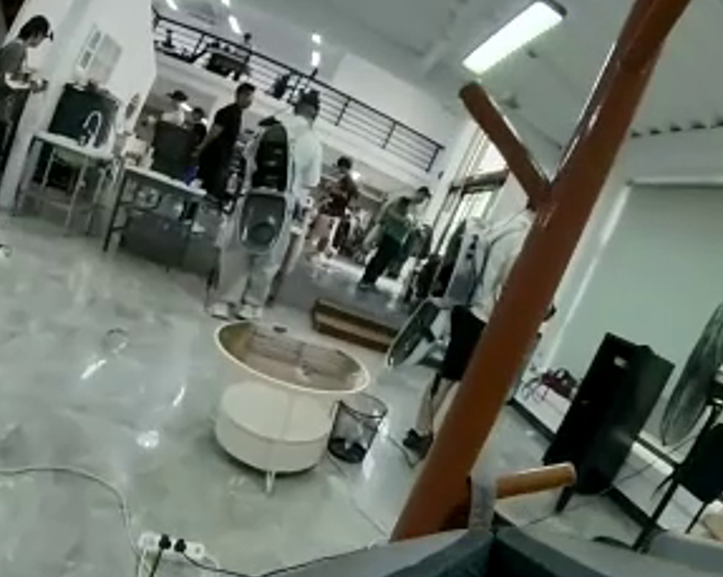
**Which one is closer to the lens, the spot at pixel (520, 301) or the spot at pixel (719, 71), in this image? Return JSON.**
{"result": "spot at pixel (520, 301)"}

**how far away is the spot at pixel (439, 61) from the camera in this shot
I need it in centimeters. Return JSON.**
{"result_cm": 354}

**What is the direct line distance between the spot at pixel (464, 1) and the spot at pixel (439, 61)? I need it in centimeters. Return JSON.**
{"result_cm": 105}

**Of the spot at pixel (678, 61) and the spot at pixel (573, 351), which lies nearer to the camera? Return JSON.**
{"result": "spot at pixel (678, 61)"}

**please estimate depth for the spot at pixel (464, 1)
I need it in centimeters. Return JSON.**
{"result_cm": 250}

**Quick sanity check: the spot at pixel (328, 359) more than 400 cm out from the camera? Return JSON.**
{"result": false}

